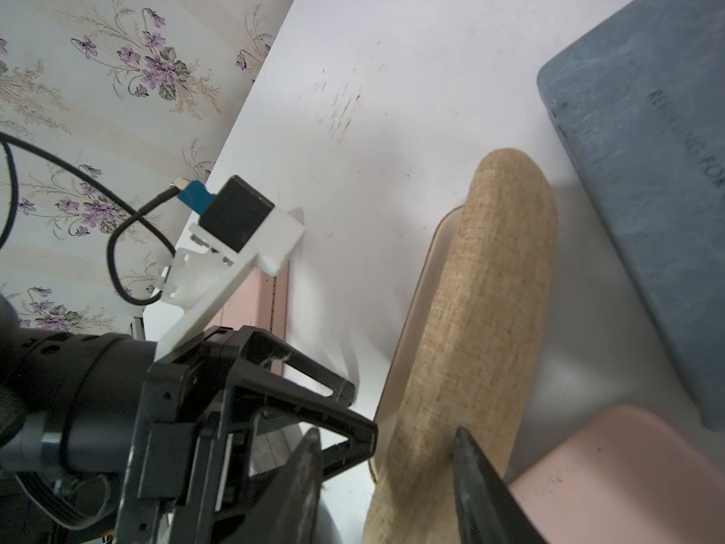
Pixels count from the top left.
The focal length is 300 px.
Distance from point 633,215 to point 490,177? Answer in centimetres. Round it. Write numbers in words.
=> six centimetres
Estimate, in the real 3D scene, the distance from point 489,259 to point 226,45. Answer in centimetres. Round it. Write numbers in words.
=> sixty-one centimetres
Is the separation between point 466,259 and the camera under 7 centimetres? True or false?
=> false
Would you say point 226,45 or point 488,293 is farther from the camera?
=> point 226,45
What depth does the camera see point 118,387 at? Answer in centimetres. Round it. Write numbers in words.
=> fourteen centimetres
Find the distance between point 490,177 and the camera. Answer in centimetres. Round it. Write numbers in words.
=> ten centimetres
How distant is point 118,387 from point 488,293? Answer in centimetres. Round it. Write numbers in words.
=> fifteen centimetres
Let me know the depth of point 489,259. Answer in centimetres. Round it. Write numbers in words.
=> nine centimetres
